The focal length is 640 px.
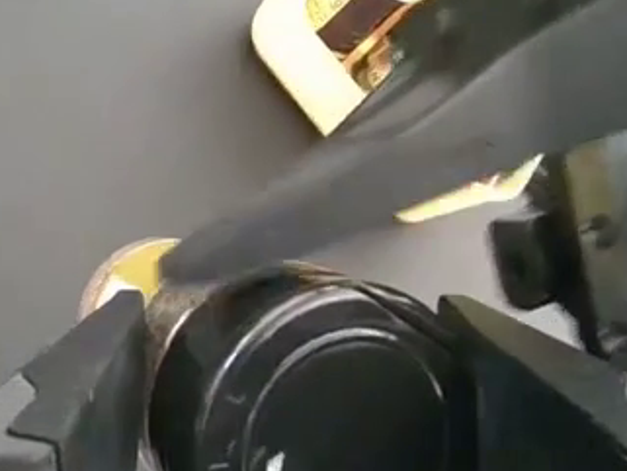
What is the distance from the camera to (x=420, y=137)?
0.303ft

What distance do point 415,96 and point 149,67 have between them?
0.27m

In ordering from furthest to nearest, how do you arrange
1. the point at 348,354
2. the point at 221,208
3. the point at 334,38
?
the point at 334,38
the point at 221,208
the point at 348,354

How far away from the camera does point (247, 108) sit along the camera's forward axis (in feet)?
1.29

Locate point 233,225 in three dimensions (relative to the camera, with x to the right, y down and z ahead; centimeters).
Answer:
(-1.2, -0.1, 9.2)

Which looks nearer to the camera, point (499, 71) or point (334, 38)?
point (499, 71)

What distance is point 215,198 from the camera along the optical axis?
354 mm

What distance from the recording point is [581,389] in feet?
0.25

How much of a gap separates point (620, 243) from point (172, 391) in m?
0.08

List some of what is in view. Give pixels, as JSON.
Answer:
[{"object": "yellow lid", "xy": [131, 270]}]

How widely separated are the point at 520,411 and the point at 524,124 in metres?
0.04

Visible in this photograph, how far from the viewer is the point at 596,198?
0.12m

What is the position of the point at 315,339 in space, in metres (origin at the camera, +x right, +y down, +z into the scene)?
(0.000, 0.013, 0.082)

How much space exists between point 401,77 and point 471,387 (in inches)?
2.57

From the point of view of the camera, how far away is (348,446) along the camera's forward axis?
0.280ft

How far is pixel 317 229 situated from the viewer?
0.09m

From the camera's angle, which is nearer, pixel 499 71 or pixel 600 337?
pixel 499 71

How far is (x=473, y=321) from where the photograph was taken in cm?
9.6
